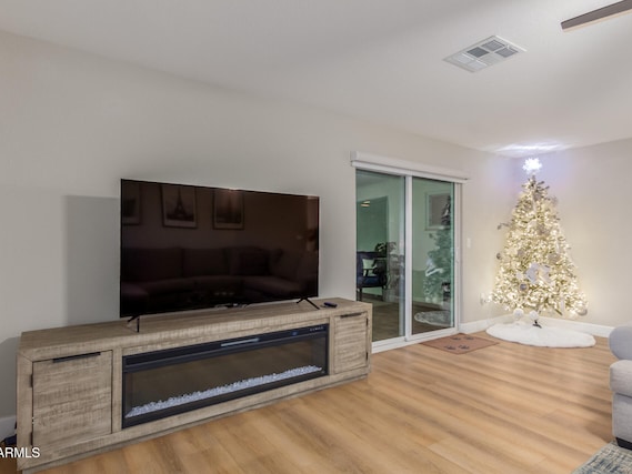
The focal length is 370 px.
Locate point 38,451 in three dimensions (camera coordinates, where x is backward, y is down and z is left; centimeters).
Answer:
(-190, 109, 142)

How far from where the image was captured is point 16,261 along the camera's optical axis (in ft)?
7.59

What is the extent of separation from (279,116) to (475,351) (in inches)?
128

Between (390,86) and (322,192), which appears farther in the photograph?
(322,192)

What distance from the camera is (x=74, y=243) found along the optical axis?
98.0 inches

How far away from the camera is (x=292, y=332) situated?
282 centimetres

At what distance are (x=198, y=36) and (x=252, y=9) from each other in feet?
1.57

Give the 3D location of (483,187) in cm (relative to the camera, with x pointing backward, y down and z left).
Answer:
(-521, -70, -235)

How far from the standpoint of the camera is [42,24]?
7.26ft

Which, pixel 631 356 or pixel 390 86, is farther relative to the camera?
pixel 390 86

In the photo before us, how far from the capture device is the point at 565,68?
105 inches

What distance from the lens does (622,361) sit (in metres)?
2.27

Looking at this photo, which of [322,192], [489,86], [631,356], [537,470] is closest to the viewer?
[537,470]

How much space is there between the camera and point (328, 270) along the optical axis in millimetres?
3672

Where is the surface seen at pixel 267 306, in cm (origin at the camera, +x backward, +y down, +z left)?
(-306, 58, 40)

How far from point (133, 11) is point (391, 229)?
10.5 ft

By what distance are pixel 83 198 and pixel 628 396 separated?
11.8 ft

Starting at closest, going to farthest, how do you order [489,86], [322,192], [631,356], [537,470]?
1. [537,470]
2. [631,356]
3. [489,86]
4. [322,192]

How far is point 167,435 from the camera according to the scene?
7.53 ft

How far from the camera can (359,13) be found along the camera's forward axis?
206cm

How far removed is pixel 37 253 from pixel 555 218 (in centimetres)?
578

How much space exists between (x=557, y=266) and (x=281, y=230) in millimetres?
3835

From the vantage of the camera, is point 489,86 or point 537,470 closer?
point 537,470
